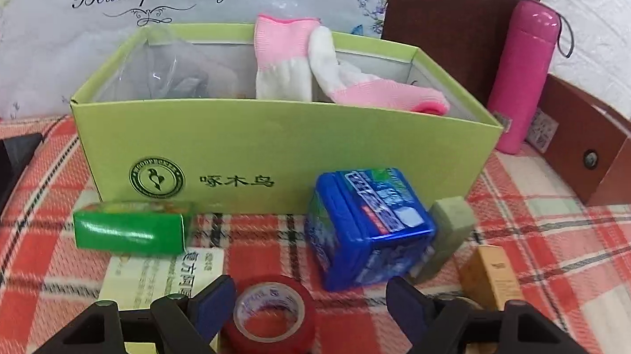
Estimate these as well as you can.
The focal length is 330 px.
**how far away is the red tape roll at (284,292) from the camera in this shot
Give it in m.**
about 0.169m

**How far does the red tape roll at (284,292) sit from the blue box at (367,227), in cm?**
about 5.6cm

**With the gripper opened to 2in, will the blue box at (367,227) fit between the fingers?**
no

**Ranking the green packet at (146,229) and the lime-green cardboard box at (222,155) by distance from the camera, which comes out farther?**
the lime-green cardboard box

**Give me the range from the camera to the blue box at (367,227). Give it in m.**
about 0.163m

